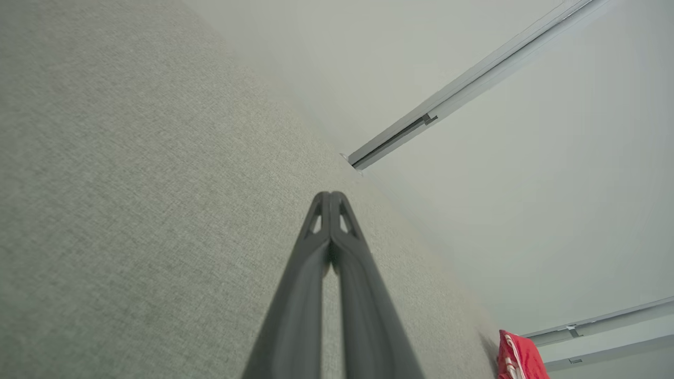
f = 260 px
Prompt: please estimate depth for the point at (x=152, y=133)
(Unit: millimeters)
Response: approx. 195 mm

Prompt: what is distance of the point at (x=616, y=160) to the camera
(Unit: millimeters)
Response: approx. 645 mm

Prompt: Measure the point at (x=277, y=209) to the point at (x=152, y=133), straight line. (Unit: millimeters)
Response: approx. 118 mm

